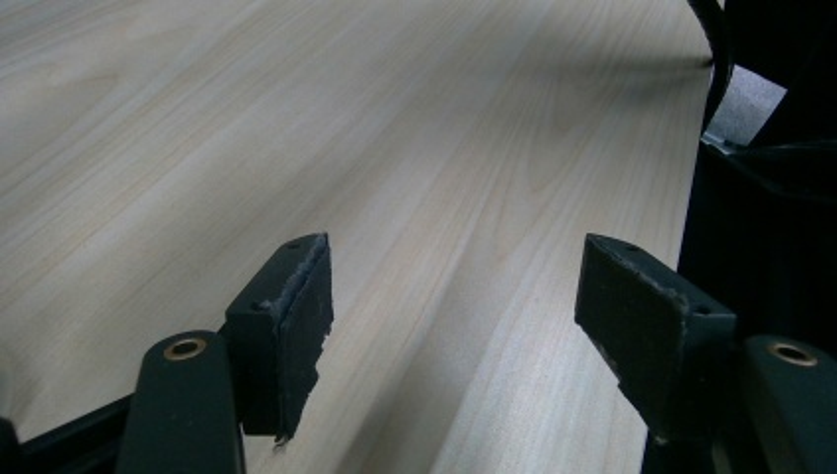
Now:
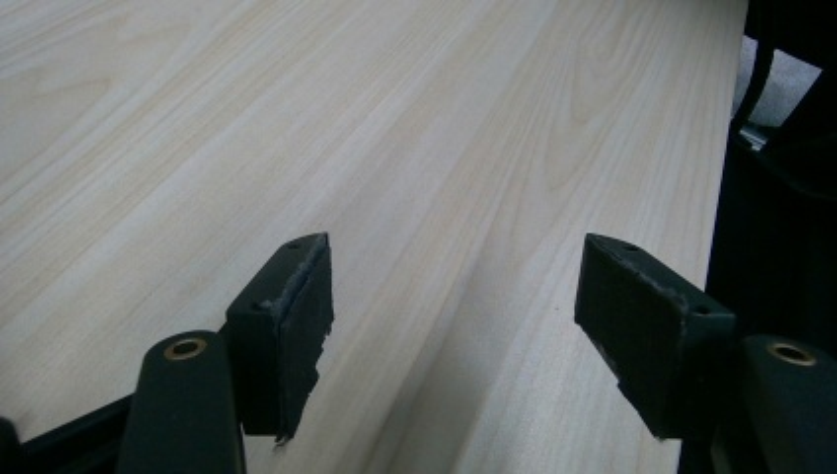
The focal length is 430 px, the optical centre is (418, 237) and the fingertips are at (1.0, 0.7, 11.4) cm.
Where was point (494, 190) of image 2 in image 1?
[480, 189]
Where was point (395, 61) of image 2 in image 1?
[390, 68]
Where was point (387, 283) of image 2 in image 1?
[378, 273]
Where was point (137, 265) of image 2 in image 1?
[141, 250]
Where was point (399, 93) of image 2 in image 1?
[393, 97]
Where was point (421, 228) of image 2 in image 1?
[411, 222]
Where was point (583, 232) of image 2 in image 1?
[564, 230]
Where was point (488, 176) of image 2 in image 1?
[475, 176]
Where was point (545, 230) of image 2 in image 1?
[528, 227]
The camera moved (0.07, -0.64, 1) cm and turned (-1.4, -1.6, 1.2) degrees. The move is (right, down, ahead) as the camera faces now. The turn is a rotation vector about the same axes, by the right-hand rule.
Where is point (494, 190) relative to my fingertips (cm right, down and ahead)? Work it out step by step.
Same point in image 1: (480, 189)
Lens distortion: small
Without the rotation = (480, 189) rotated by (1.4, 1.6, -1.2) degrees = (491, 177)
Parallax in y = 177 - 190 = -13 px
Pixels from centre = 177 - 237 = -60 px
Depth = (focal length × move down - pixels from centre × move ahead) / parallax = (430 × (-0.64) - (-60) × 1) / (-13) = (-275.2 - (-60)) / (-13) = -215.2 / (-13) = 16.6 cm
Right of the camera = (x - centre x) × depth / focal length = (494 - 418) × 16.6 / 430 = 2.9 cm
Down from the camera = (y - centre y) × depth / focal length = (190 - 237) × 16.6 / 430 = -1.8 cm
From the fingertips = (right, down, depth) - fingertips = (2.9, -1.8, 16.6) - (1.0, 0.7, 11.4) = (1.9, -2.5, 5.2) cm
Would closing now pinch that exact spot? no
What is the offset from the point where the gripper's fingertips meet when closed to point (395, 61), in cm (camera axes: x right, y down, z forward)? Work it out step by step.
Same point in image 1: (390, 68)
Lens distortion: small
Without the rotation = (390, 68) rotated by (1.4, 1.6, -1.2) degrees = (398, 57)
Parallax in y = 57 - 61 = -4 px, too small to triangulate
Depth ≈ 19.3 cm
Right of the camera = (x - centre x) × depth / focal length = (395 - 418) × 19.3 / 430 = -1.0 cm
Down from the camera = (y - centre y) × depth / focal length = (61 - 237) × 19.3 / 430 = -7.9 cm
From the fingertips = (right, down, depth) - fingertips = (-1.0, -7.9, 19.3) - (1.0, 0.7, 11.4) = (-2.0, -8.6, 7.9) cm
Would closing now pinch that exact spot? no
